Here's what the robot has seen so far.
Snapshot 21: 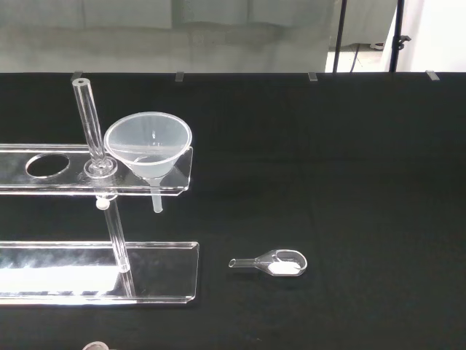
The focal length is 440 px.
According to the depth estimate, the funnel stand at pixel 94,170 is 48.2 centimetres from the camera.
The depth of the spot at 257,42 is 135.1 centimetres.
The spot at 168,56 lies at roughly 137.2 centimetres from the camera.
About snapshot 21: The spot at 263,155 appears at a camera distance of 80.7 centimetres.
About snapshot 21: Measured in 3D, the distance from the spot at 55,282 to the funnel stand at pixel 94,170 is 20.0 centimetres.
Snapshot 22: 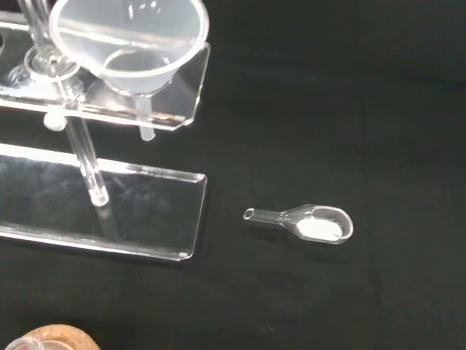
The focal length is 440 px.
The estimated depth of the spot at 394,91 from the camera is 56.4 centimetres.
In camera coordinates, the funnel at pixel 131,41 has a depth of 29.0 centimetres.
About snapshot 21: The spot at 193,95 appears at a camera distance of 95.8 centimetres.
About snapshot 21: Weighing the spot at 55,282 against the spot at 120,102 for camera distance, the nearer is the spot at 55,282.
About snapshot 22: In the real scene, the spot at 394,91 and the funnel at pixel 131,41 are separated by 38.4 centimetres, point to point.
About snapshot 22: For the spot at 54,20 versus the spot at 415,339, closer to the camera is the spot at 54,20.
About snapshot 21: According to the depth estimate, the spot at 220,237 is 65.5 centimetres from the camera.
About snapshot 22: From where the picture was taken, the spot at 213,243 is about 42.6 centimetres away.
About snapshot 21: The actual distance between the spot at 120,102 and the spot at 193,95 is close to 15.3 centimetres.
